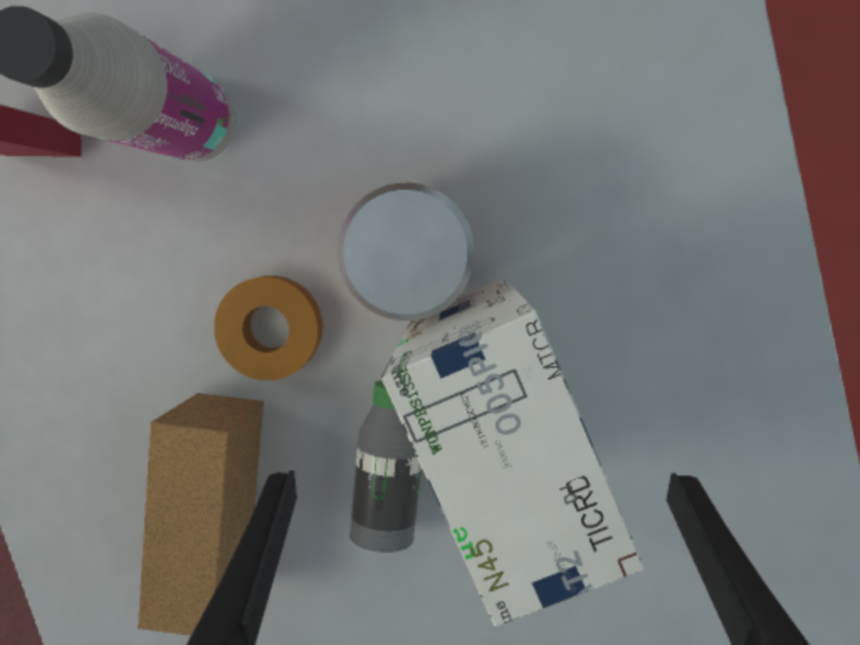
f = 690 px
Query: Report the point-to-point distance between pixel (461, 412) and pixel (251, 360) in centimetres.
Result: 23 cm
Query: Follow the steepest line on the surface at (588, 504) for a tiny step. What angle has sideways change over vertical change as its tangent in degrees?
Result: 90 deg
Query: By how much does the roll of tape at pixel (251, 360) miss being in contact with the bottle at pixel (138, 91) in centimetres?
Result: 9 cm
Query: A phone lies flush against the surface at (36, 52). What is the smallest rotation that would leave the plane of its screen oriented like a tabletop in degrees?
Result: 0 deg
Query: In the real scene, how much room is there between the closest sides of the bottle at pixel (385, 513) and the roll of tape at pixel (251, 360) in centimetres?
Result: 5 cm
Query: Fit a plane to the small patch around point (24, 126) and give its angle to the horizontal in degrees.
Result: 90 deg
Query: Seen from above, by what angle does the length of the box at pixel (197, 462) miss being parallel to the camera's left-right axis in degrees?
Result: 83 deg
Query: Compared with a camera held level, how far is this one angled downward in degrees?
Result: 82 deg
